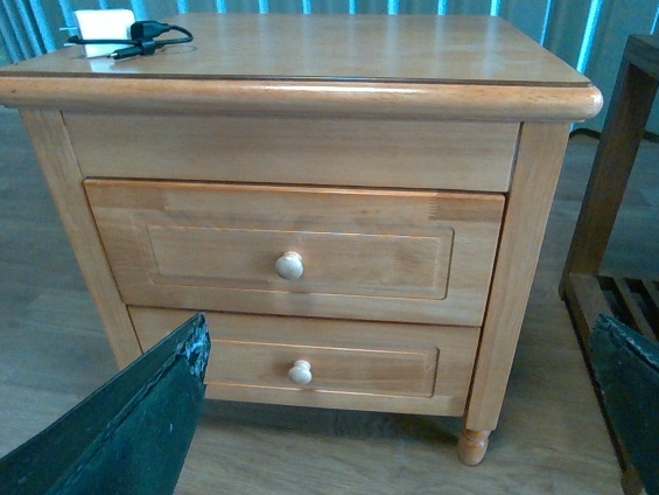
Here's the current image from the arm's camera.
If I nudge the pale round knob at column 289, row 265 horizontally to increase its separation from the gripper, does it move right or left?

left

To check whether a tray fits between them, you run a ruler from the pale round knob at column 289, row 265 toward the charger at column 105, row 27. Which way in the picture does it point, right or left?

left

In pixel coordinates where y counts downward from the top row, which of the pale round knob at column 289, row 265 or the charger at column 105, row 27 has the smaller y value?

the charger

